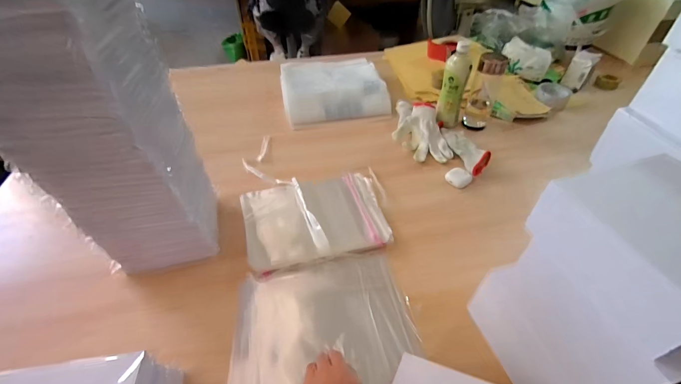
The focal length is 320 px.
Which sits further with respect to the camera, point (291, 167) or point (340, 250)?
point (291, 167)

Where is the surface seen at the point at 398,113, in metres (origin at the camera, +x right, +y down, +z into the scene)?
(0.165, -0.222, 0.909)

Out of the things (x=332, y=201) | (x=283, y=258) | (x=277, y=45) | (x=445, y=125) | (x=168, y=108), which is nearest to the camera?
(x=168, y=108)

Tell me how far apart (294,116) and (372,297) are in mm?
551

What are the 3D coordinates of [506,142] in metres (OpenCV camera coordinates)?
(0.427, -0.128, 0.823)

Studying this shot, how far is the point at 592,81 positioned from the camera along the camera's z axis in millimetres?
1055

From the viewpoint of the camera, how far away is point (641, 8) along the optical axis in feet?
3.516

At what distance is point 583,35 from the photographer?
113.3 centimetres

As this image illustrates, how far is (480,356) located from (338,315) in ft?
0.698

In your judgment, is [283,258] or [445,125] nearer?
[283,258]

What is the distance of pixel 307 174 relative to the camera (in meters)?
0.755

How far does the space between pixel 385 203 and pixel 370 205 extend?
0.121 ft

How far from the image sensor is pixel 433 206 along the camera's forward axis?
0.655 m

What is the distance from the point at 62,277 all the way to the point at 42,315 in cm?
7.2

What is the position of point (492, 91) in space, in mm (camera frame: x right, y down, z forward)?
(433, -285, 912)

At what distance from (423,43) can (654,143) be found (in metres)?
0.895

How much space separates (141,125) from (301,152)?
1.464 ft

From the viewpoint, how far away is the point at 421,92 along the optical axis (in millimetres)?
1010

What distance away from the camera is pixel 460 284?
1.795 ft

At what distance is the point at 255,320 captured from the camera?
1.613 ft

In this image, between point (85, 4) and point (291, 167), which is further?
point (291, 167)

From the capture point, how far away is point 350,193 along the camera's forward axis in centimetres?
67.0

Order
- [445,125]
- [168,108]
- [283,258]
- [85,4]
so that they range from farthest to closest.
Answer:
1. [445,125]
2. [283,258]
3. [168,108]
4. [85,4]
